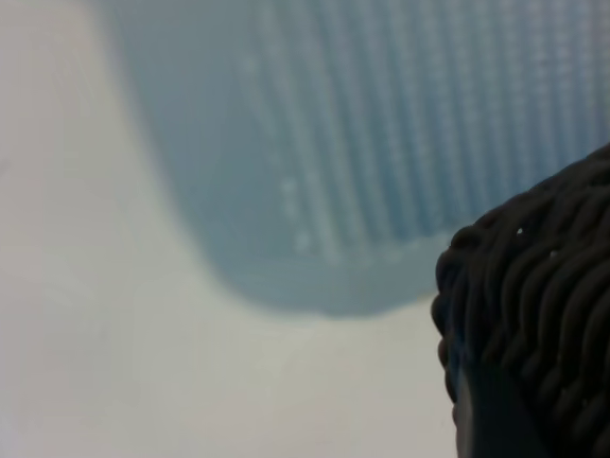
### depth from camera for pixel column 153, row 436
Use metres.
0.215

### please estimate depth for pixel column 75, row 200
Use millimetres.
169

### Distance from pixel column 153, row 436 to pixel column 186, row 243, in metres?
0.082

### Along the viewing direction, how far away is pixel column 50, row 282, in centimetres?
17.8

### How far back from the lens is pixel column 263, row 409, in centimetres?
22.6

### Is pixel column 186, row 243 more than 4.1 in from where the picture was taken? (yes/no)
Yes

